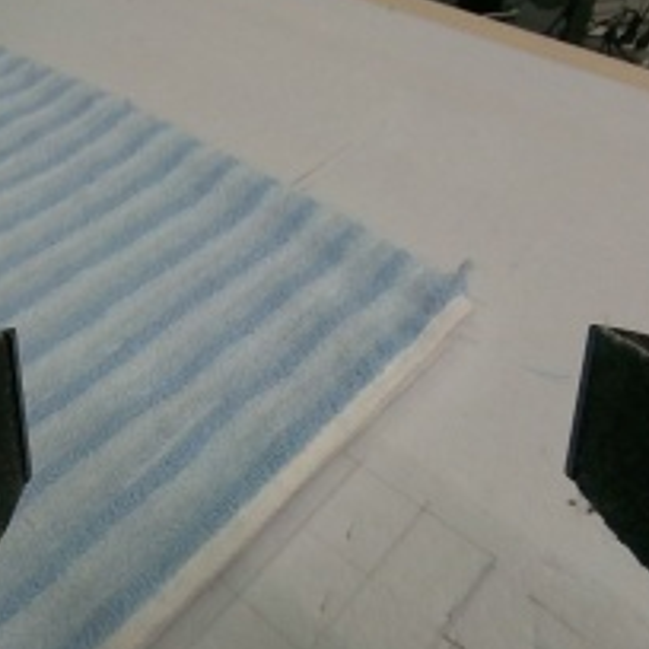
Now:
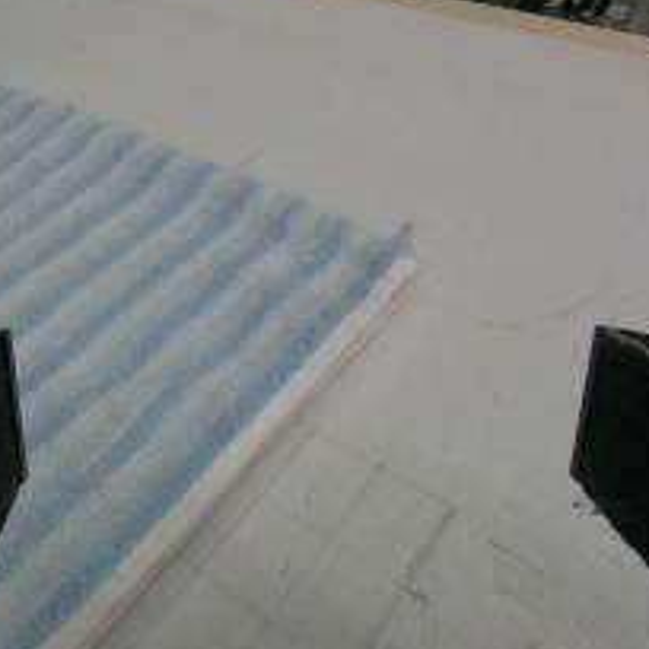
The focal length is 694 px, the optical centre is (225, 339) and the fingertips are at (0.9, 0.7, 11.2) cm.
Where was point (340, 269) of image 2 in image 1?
[395, 301]
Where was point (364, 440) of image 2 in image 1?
[410, 479]
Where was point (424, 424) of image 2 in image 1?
[471, 469]
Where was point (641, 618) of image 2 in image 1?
out of view
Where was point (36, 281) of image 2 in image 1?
[89, 281]
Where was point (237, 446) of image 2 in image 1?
[285, 474]
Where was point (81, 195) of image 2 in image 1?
[137, 196]
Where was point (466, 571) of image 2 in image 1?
[504, 624]
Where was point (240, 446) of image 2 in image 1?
[288, 475]
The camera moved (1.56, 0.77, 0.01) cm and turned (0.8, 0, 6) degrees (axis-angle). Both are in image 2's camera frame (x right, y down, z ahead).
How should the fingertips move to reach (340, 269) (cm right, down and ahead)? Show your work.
Match in image 1: (395, 301)
Lens distortion: small
With the camera's turn undone = (395, 301) rotated by (-0.8, 0, -6) degrees = (390, 293)
Shift in x = 390 - 340 = 50 px
Pixels from centre = 390 - 225 = 165 px
Depth = (focal length · move right - pixels from centre · move ahead) / shift = (694 · 1.56 - 165 · 0.01) / 50 = (1082.64 - 1.65) / 50 = 1080.99 / 50 = 21.6 cm
Right of the camera = (x - centre x) · depth / focal length = (340 - 225) · 21.6 / 694 = 3.6 cm
Down from the camera = (y - centre y) · depth / focal length = (269 - 339) · 21.6 / 694 = -2.2 cm
From the fingertips = (right, down, depth) - fingertips = (3.6, -2.2, 21.6) - (0.9, 0.7, 11.2) = (2.7, -2.9, 10.4) cm
Would closing now pinch that exact spot? no
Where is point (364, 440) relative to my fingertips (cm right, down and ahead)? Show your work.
Match in image 1: (410, 479)
Lens distortion: small
With the camera's turn undone = (410, 479) rotated by (-0.8, 0, -6) degrees = (425, 469)
Shift in x = 425 - 364 = 61 px
Pixels from centre = 425 - 225 = 200 px
Depth = (focal length · move right - pixels from centre · move ahead) / shift = (694 · 1.56 - 200 · 0.01) / 61 = (1082.64 - 2) / 61 = 1080.64 / 61 = 17.7 cm
Right of the camera = (x - centre x) · depth / focal length = (364 - 225) · 17.7 / 694 = 3.5 cm
Down from the camera = (y - centre y) · depth / focal length = (440 - 339) · 17.7 / 694 = 2.6 cm
From the fingertips = (right, down, depth) - fingertips = (3.5, 2.6, 17.7) - (0.9, 0.7, 11.2) = (2.6, 1.9, 6.5) cm
Would closing now pinch that exact spot? no
